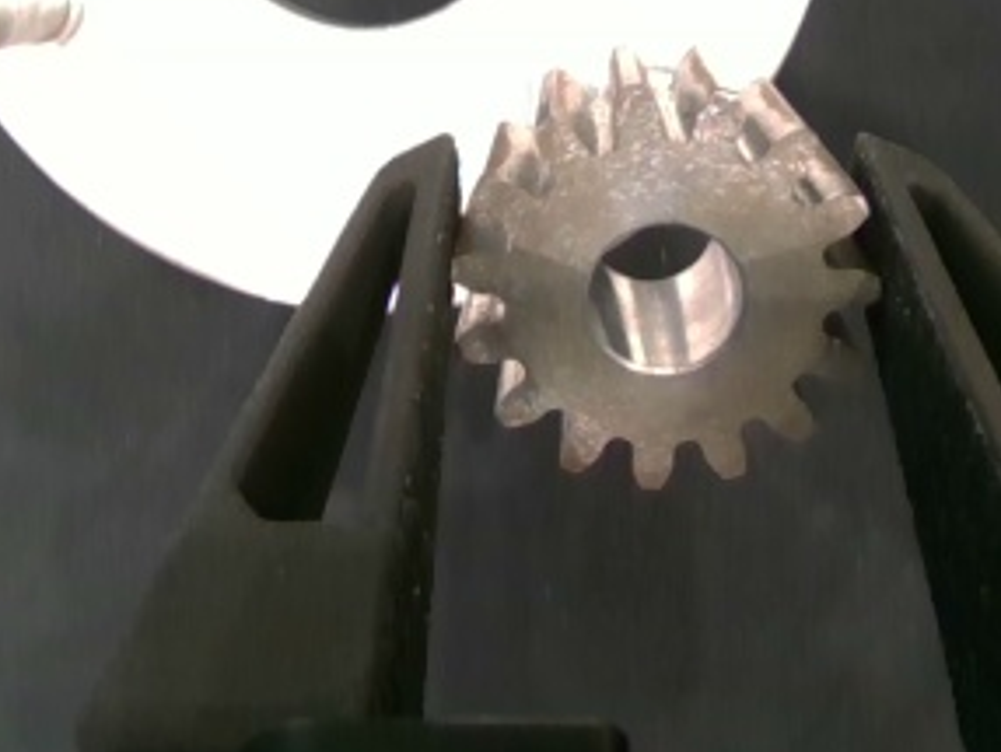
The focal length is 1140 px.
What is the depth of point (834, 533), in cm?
19.8
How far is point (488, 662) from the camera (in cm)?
20.8
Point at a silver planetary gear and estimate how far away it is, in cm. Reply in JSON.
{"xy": [666, 208], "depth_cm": 10.6}
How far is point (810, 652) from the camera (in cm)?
20.5
